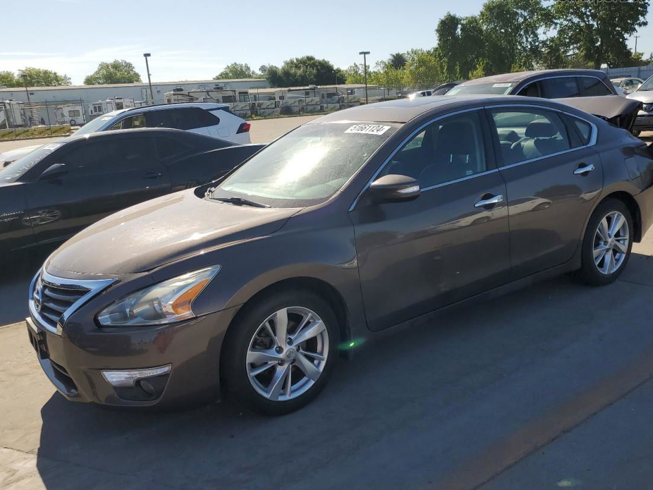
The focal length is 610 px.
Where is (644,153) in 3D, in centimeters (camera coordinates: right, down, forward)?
(277, -80, 524)

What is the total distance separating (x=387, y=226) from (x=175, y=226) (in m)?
1.27

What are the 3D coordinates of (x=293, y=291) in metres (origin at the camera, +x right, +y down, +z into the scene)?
(-0.18, 0.25, 3.36)

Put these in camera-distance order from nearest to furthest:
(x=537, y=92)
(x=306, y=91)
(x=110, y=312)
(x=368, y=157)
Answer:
(x=110, y=312)
(x=368, y=157)
(x=537, y=92)
(x=306, y=91)

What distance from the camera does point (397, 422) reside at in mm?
3327

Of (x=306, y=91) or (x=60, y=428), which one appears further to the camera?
(x=306, y=91)

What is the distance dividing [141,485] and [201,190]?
2.30 m

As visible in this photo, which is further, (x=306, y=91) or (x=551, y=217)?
(x=306, y=91)

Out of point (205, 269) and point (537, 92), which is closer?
point (205, 269)

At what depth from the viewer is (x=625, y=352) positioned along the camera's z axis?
392 cm

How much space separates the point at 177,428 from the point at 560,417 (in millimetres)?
2095

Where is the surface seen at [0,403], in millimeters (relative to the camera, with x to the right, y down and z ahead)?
(-2049, 998, 3913)

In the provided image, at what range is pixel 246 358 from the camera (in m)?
3.24

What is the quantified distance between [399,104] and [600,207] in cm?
186

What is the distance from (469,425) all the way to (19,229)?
207 inches

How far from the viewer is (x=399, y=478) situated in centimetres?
285

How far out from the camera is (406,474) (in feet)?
9.46

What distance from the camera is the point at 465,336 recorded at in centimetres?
438

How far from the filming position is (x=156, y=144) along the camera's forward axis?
7636 millimetres

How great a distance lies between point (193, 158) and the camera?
308 inches

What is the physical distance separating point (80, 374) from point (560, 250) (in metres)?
3.44

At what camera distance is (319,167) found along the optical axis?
13.3 ft

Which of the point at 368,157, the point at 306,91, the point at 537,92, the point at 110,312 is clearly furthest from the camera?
the point at 306,91
